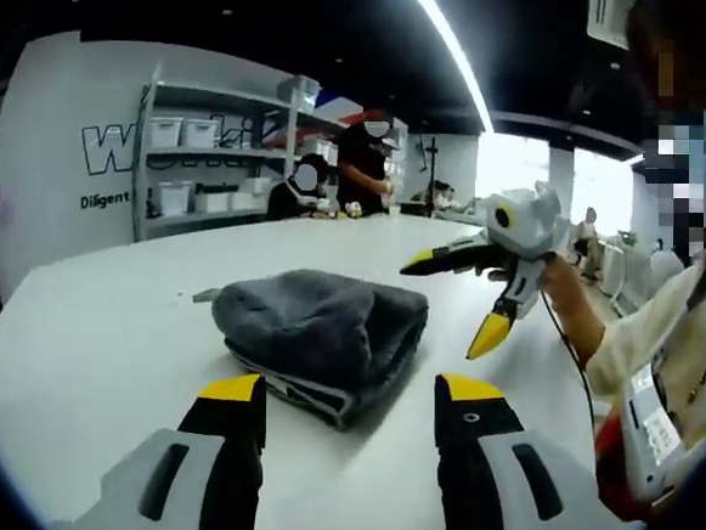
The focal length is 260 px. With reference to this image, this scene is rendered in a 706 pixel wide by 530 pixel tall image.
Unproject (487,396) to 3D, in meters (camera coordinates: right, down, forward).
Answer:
(0.052, 0.051, 0.080)

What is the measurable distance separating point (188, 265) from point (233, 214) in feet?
5.76

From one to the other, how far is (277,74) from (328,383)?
3.60 m

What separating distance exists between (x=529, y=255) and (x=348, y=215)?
1.36m

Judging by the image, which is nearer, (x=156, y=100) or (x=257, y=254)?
(x=257, y=254)

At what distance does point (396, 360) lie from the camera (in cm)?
22.0

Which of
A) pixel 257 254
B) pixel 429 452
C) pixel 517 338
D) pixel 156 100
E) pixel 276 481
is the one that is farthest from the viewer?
pixel 156 100

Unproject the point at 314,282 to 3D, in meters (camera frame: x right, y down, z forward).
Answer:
(-0.044, 0.020, 0.291)

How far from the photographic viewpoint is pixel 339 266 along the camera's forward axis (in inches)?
23.25

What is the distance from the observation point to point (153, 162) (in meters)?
1.73

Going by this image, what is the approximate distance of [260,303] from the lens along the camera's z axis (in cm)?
22.1

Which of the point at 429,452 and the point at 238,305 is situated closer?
the point at 429,452

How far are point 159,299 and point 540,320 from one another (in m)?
0.66

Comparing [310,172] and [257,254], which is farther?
[310,172]

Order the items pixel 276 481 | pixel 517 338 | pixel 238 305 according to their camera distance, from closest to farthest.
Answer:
pixel 276 481 < pixel 238 305 < pixel 517 338

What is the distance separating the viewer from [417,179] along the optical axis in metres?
5.45

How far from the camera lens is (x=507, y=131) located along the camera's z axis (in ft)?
14.44

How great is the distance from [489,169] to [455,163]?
0.84 meters

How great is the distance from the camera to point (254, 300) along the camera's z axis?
0.727ft

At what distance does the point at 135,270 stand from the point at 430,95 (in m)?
4.89

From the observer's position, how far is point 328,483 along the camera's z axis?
0.13 meters

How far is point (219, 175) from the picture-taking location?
7.859ft

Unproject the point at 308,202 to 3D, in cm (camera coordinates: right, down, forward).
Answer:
(-28.3, -39.5, 158.0)
